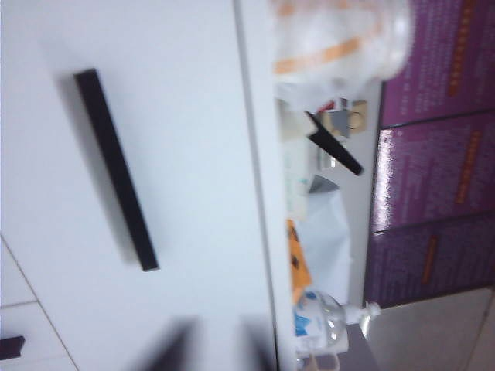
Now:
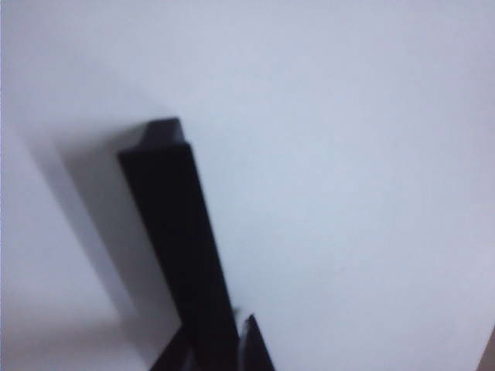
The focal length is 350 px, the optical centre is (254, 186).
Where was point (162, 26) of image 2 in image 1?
out of view
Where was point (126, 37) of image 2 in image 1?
out of view
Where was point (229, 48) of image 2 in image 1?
out of view
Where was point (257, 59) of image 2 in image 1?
out of view
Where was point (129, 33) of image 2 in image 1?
out of view
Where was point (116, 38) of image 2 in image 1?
out of view
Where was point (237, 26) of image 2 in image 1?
out of view
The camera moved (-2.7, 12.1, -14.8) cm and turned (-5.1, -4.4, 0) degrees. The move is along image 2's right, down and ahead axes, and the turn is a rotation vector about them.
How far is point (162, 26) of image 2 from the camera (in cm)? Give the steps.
Same point in image 1: out of view, so can't triangulate
Depth by eye: about 6.7 cm
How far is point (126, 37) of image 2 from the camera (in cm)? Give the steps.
Same point in image 1: out of view, so can't triangulate
Depth by eye: about 6.7 cm
